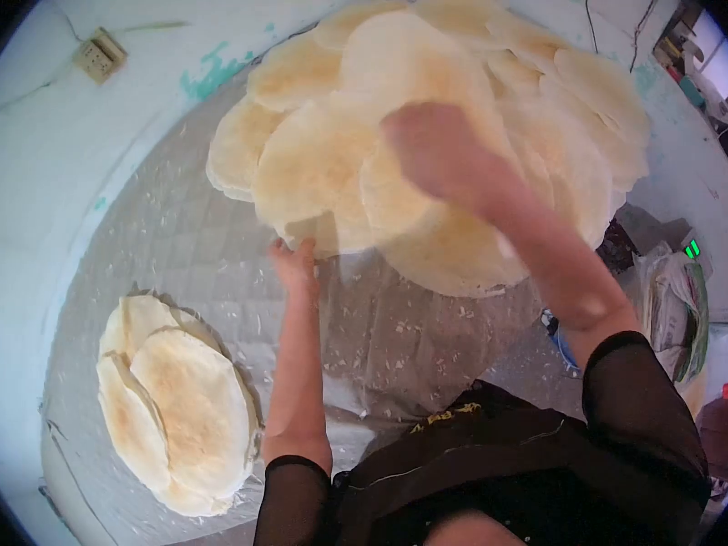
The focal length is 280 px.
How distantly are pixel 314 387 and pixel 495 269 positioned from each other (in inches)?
13.18

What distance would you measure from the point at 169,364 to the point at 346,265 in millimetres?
425

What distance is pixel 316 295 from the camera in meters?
0.38

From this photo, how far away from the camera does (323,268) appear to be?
0.48 meters

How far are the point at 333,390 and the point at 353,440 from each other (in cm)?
9.9

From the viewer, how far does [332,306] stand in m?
0.47

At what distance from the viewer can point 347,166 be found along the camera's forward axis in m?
0.50

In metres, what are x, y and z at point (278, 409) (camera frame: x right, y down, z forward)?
(-0.102, 0.162, 0.294)

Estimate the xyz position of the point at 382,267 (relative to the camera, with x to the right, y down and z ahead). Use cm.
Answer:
(3.1, -0.9, 46.9)

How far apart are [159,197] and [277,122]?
366 millimetres

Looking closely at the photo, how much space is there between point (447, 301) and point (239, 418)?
1.374 feet

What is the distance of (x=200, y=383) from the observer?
447 mm

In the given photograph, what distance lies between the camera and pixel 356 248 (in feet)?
1.56

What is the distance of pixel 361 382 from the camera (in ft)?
1.44

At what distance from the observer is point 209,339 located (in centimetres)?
48.0

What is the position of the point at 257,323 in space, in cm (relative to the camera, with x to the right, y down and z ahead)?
(-19.8, 9.3, 48.7)

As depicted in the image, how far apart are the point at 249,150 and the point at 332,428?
0.58 metres

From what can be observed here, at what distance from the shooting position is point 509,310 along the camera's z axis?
0.43 metres
